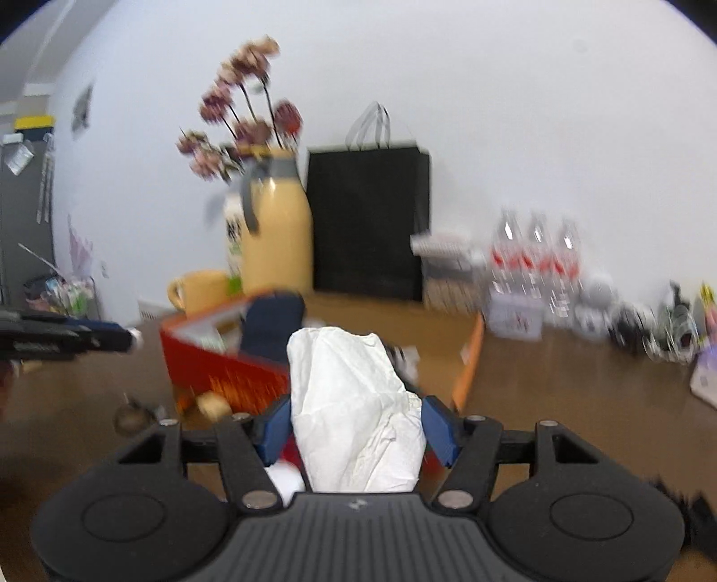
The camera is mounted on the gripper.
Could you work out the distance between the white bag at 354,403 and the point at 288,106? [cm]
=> 62.1
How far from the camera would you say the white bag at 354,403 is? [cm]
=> 12.1
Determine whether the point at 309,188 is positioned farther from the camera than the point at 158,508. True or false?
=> true
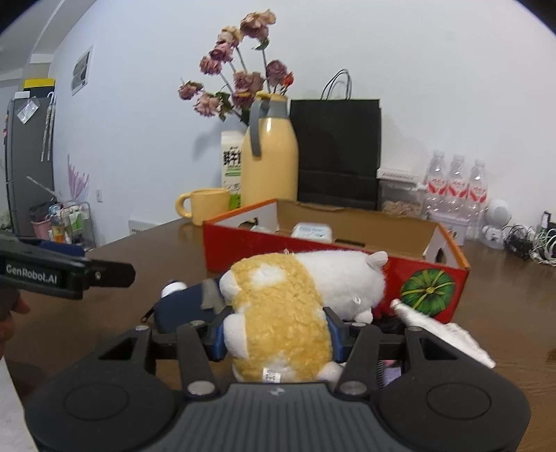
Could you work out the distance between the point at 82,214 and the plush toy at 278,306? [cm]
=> 184.6
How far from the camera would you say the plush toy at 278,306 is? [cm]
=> 11.1
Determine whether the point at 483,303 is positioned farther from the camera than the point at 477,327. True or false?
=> true
